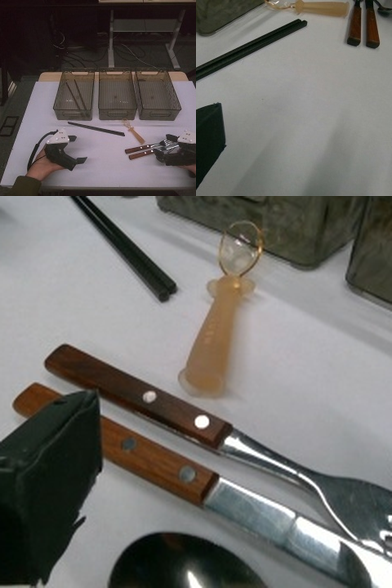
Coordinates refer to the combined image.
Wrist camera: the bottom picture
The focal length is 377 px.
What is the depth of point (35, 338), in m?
0.206
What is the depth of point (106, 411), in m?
0.168
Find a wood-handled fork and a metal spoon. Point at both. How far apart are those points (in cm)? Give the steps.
Wood-handled fork: at (218, 433), depth ~ 14.7 cm
Metal spoon: at (187, 566), depth ~ 11.1 cm
Difference across the image ~ 3.6 cm
Depth difference = 14.7 - 11.1 = 3.6 cm
Total distance = sqrt(difference across the image**2 + depth difference**2) = sqrt(3.6**2 + 3.6**2) = 5.1 cm
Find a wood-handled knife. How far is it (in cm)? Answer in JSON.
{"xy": [192, 480], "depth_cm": 13.4}
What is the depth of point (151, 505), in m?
0.138
